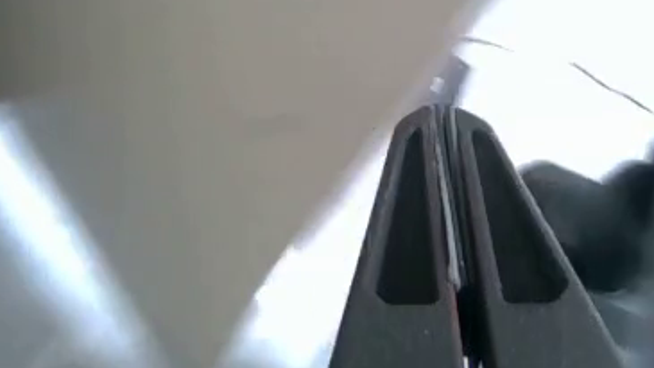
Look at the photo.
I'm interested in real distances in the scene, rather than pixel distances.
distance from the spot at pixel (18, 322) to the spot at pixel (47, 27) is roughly 13.9 inches
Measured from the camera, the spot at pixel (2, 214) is 29.1 inches away.
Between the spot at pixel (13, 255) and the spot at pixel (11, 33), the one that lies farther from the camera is the spot at pixel (13, 255).
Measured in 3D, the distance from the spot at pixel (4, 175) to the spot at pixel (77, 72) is 11.0 inches.
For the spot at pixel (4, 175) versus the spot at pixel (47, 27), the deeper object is the spot at pixel (4, 175).
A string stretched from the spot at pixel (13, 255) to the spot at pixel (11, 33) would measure 11.4 inches.
